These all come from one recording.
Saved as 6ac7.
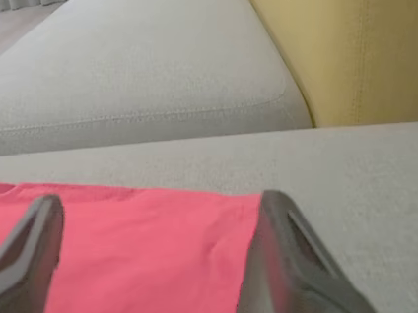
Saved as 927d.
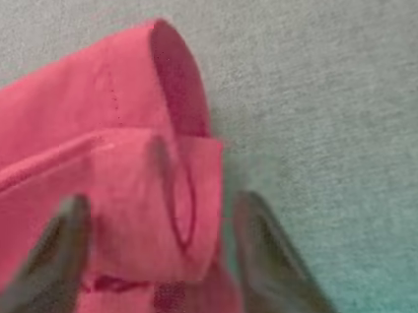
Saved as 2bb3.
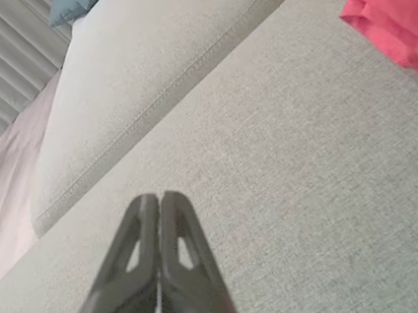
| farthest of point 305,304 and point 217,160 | point 217,160 |
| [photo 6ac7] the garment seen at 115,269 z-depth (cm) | 27 |
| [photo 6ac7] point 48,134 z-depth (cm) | 63 |
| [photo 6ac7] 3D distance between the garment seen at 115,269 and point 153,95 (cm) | 41 |
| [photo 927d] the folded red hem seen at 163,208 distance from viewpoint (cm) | 10 |
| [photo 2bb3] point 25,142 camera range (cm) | 302 |
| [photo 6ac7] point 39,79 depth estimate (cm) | 72 |
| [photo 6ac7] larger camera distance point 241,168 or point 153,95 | point 153,95 |
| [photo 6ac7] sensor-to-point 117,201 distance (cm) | 34 |
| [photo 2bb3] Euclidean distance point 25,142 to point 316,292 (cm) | 306 |
